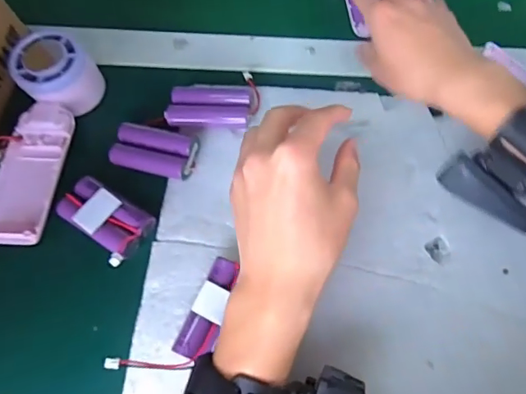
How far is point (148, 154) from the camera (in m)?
0.376
